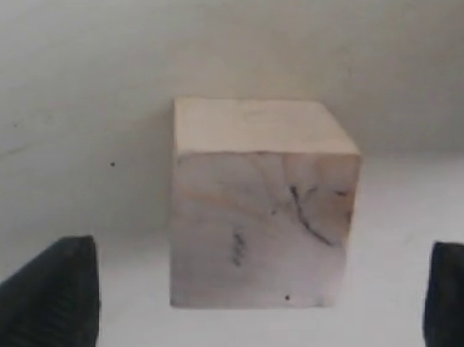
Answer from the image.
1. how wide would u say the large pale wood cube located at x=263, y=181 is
Just about 4.0 centimeters.
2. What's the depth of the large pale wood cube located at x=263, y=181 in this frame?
13.2 centimeters or so.
